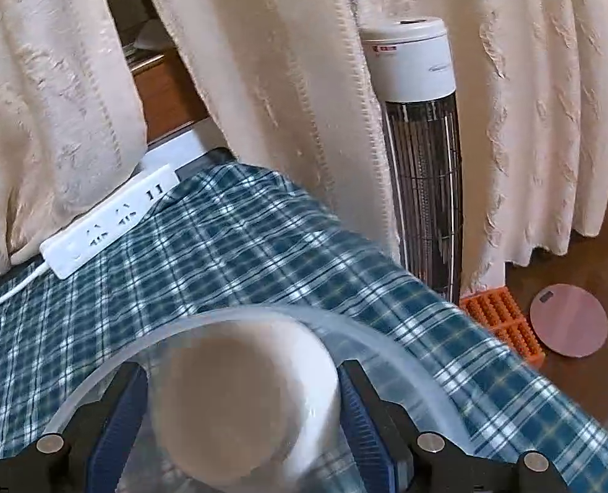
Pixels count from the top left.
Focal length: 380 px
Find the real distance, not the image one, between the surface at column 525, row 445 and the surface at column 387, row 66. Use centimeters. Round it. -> A straight line from the surface at column 525, row 445 to the surface at column 387, row 66 would be 42 centimeters long.
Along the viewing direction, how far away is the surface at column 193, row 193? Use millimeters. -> The camera is separated from the surface at column 193, row 193 by 432 millimeters.
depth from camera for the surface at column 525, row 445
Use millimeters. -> The distance between the lens and the surface at column 525, row 445 is 136 millimeters.
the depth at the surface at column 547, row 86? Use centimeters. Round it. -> The surface at column 547, row 86 is at a depth of 74 centimeters.
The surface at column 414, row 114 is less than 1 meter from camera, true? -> yes
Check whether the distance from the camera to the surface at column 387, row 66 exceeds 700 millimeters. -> no
